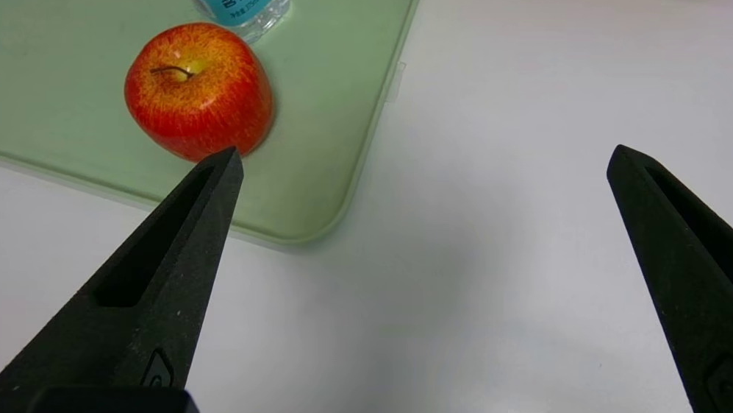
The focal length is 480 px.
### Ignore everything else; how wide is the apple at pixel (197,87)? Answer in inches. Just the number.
3.2

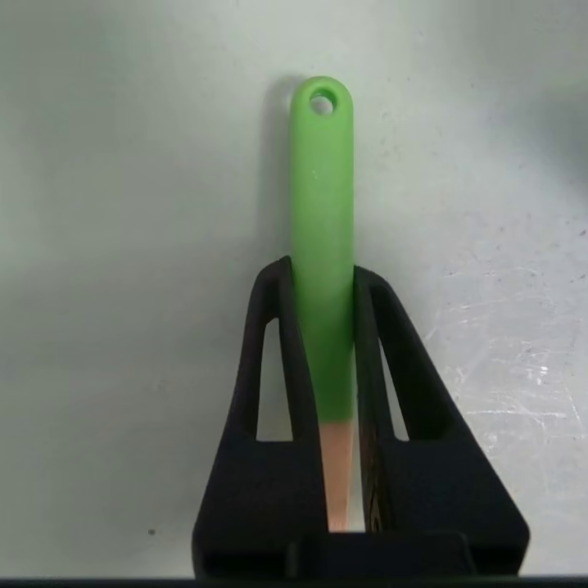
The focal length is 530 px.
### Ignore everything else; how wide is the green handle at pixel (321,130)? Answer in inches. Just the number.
0.5

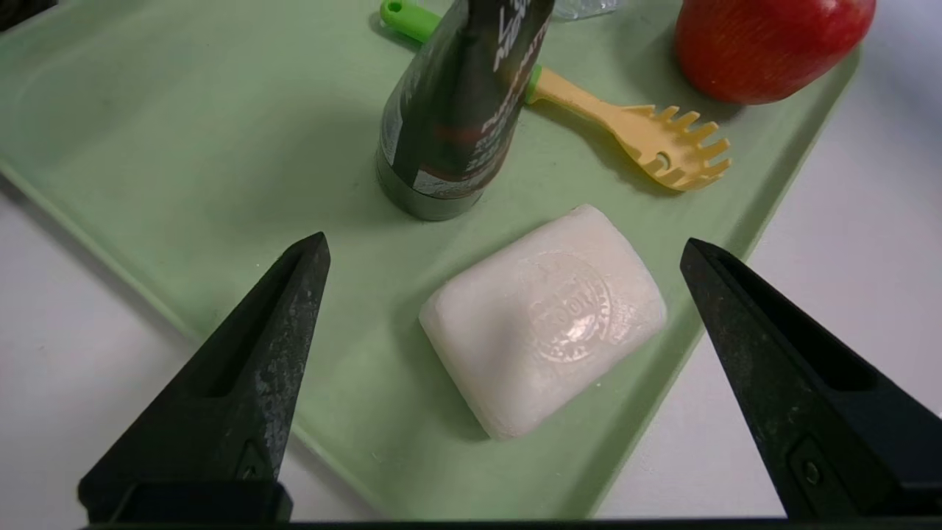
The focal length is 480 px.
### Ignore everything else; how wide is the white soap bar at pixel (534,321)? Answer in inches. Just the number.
2.3

